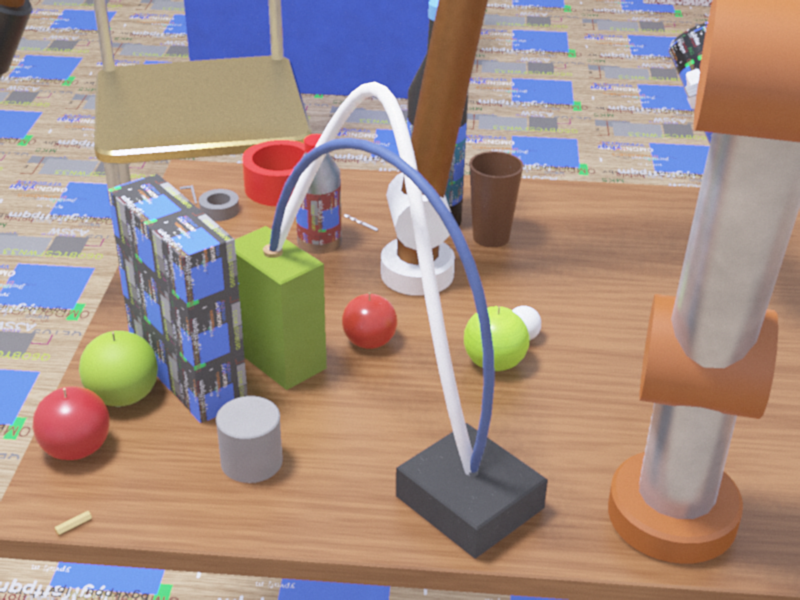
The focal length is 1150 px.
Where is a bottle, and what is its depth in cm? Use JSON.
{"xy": [320, 207], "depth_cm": 143.2}
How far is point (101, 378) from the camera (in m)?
1.183
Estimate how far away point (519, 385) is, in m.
1.267
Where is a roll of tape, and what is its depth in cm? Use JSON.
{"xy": [270, 159], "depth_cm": 162.0}
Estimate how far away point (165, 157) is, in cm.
231.4
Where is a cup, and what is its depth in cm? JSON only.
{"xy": [494, 196], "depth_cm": 143.8}
